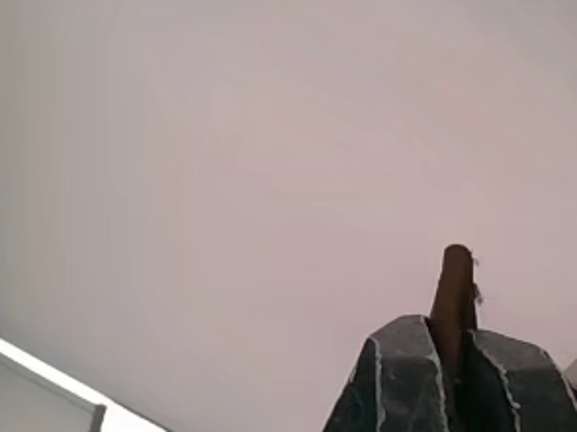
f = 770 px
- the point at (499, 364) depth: 3.0 inches
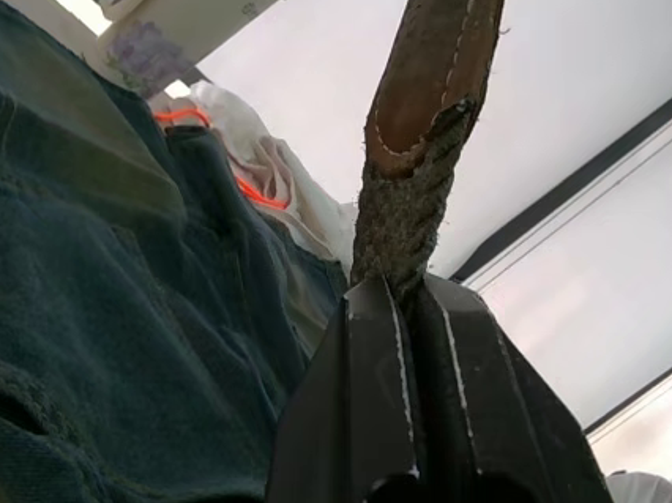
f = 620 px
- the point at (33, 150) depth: 11.9 inches
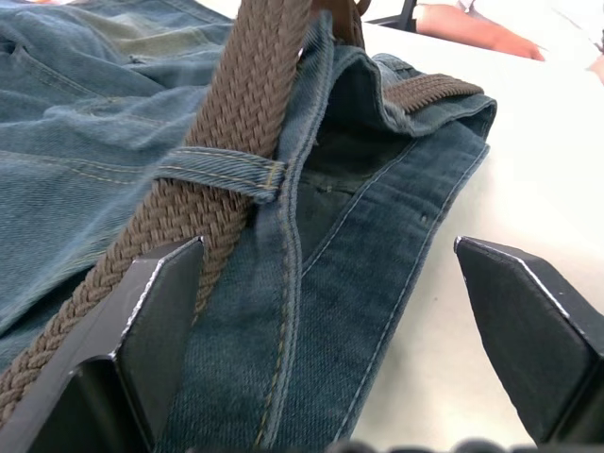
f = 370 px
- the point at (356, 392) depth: 4.3 inches
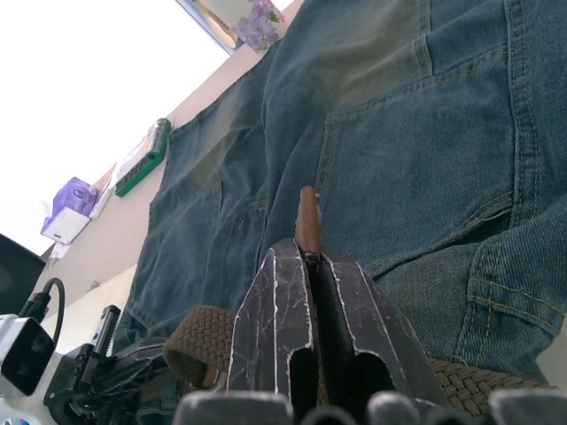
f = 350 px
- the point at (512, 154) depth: 7.3 inches
